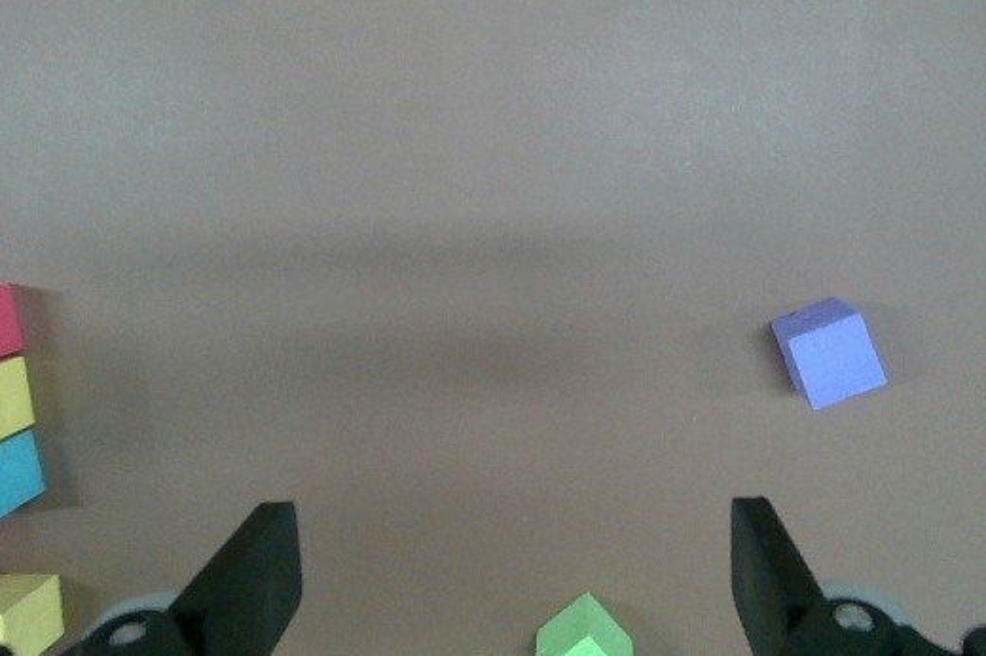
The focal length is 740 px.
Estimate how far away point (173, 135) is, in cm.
61.7
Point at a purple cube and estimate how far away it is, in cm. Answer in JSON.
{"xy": [827, 353], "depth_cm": 54.5}
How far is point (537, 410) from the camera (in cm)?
62.5
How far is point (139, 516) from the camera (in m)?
0.66
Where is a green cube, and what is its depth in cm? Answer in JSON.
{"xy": [583, 649], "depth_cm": 58.1}
